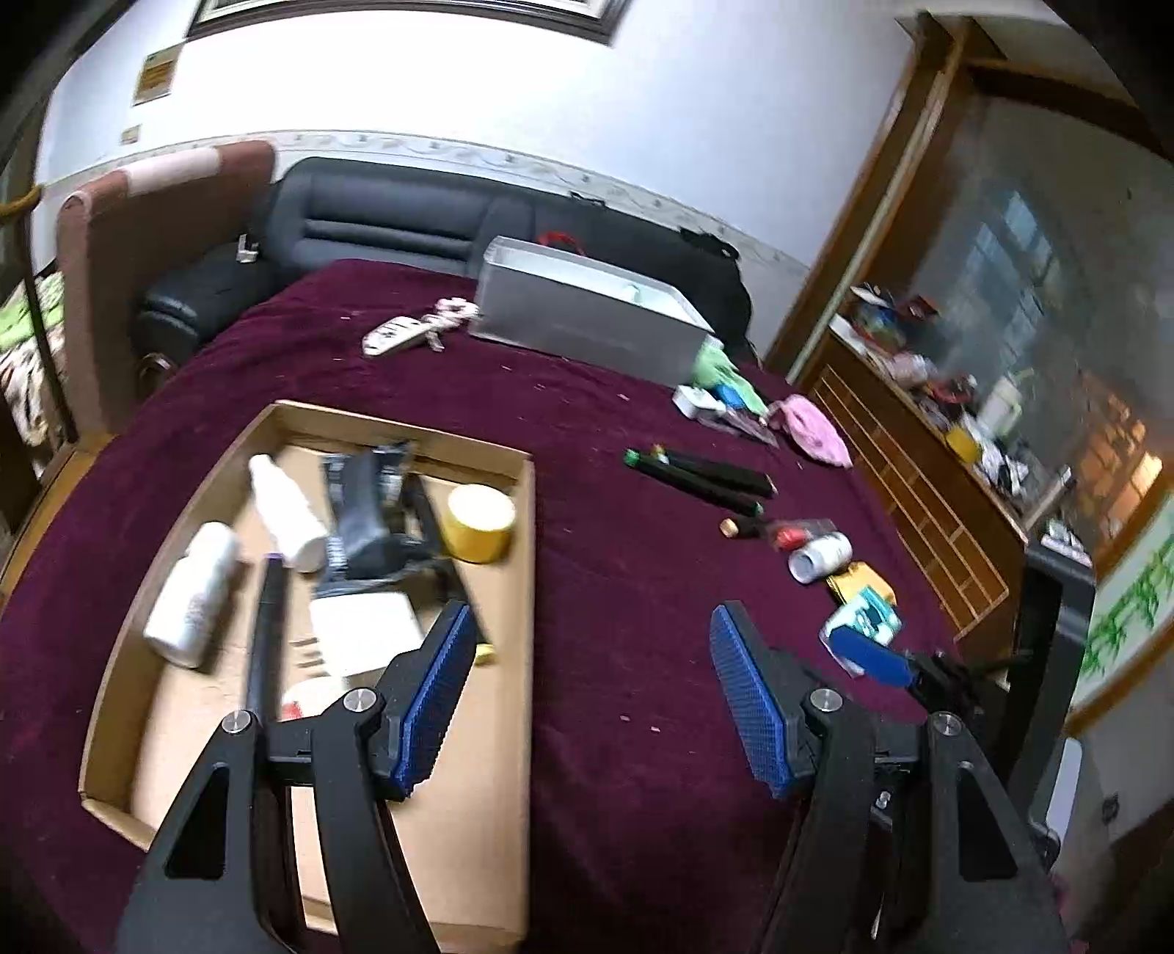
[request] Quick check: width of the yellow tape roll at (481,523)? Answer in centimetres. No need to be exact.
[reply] 5 cm
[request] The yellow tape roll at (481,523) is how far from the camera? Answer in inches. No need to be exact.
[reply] 10 in
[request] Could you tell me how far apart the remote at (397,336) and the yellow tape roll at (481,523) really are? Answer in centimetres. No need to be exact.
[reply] 27 cm
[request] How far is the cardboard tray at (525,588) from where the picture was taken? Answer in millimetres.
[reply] 228 mm
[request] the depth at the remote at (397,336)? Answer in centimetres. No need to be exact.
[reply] 41 cm
